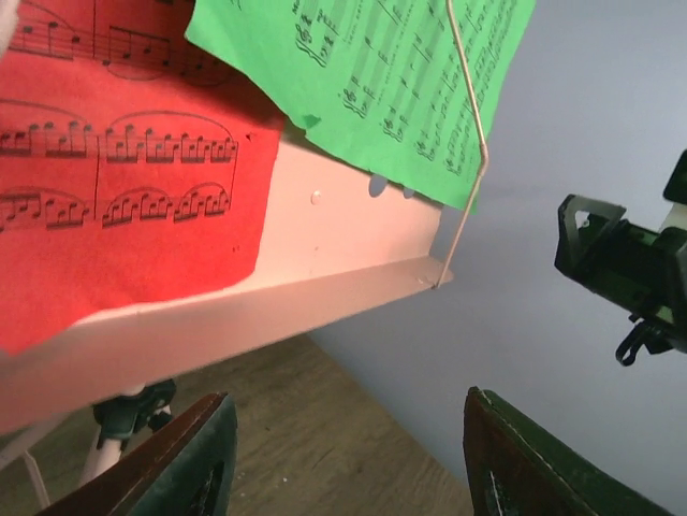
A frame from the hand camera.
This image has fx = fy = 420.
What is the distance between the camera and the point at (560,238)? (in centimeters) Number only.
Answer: 32.0
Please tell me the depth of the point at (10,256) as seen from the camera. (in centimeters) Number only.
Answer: 10.8
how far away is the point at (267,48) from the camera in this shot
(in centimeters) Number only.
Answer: 13.9
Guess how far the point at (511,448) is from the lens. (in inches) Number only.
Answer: 2.7
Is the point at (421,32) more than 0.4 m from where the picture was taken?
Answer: nope
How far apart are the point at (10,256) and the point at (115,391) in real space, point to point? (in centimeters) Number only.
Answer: 4.8
